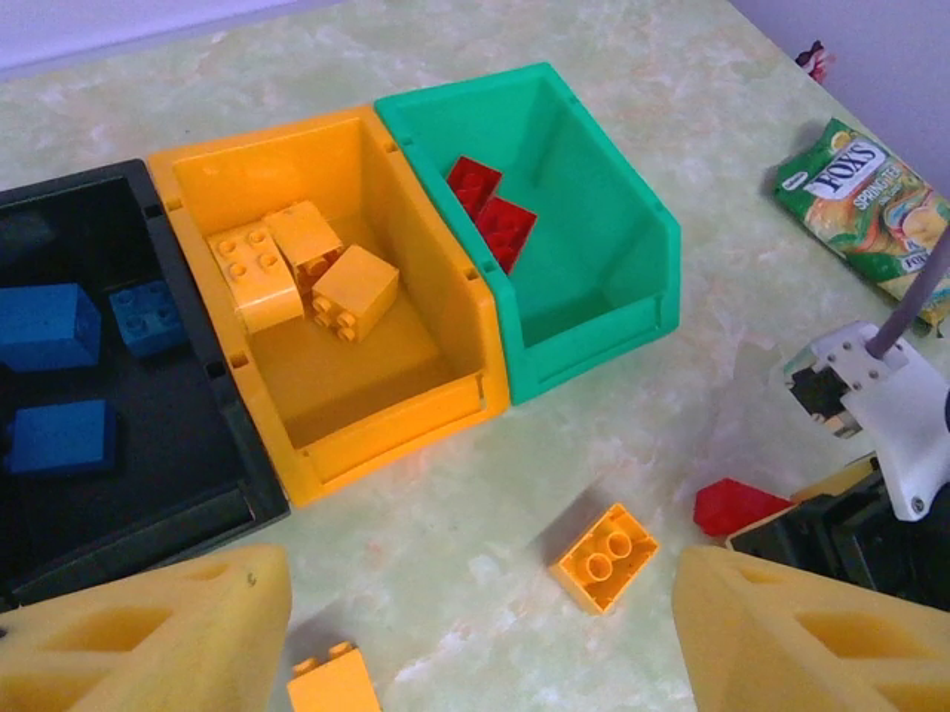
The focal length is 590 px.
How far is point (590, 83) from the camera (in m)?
0.485
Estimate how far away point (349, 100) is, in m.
0.429
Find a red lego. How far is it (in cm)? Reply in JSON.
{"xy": [731, 505], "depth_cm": 31.5}
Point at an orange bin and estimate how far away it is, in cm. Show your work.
Position in the image: (337, 408)
Opposite edges: (266, 131), (414, 448)
Size in the image = sqrt((414 - 266)^2 + (448 - 131)^2) = 350 px
Real size: about 18.1 cm
Distance = focal length * real size / size in the image = 590 * 18.1 / 350 = 30.5 cm
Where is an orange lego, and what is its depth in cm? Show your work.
Position in the image: (604, 559)
Opposite edges: (572, 595), (641, 528)
Size in the image = sqrt((641 - 572)^2 + (595 - 528)^2) = 96 px
Real size: about 5.0 cm
Distance = focal length * real size / size in the image = 590 * 5.0 / 96 = 30.7 cm
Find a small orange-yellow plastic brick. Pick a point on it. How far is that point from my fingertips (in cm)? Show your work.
Where the fingertips would meet: pixel (481, 537), depth: about 9.5 cm
Small orange-yellow plastic brick: pixel (358, 288), depth: about 32.1 cm
Forward = object depth - fingertip depth = 32.1 - 9.5 = 22.6 cm
Right of the fingertips: about -6.5 cm
Down from the fingertips: about -6.7 cm
Distance = sqrt(forward^2 + right^2 + down^2) = sqrt(22.6^2 + (-6.5)^2 + (-6.7)^2) = 24.5 cm
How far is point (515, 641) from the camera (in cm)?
28.9
